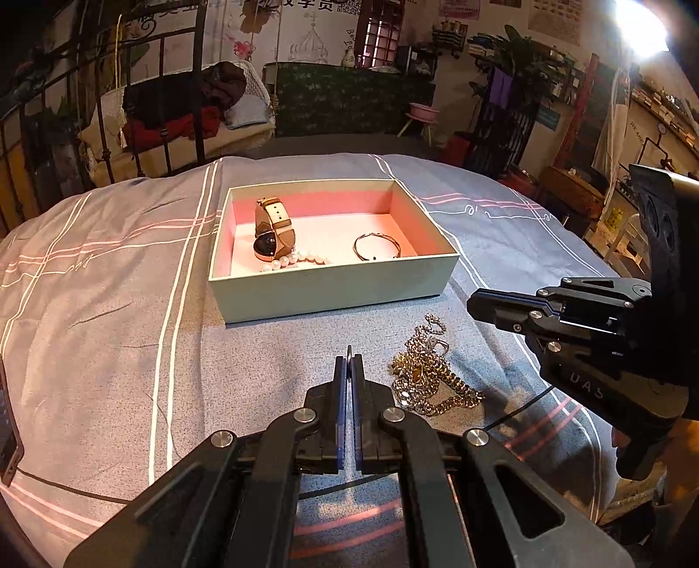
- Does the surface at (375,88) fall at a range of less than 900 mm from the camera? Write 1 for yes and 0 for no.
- 0
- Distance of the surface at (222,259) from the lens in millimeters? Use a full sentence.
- The range from the camera to the surface at (222,259) is 208 mm.
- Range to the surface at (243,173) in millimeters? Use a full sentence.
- In this image, the depth of the surface at (243,173) is roughly 390 mm.
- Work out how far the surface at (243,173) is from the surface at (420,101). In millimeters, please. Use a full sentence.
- The distance from the surface at (243,173) to the surface at (420,101) is 3080 mm.
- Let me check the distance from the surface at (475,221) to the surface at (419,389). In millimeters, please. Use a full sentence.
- A string stretched from the surface at (475,221) to the surface at (419,389) would measure 299 mm.
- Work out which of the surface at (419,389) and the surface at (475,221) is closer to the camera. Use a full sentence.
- Checking the surface at (419,389) against the surface at (475,221), the one with less depth is the surface at (419,389).
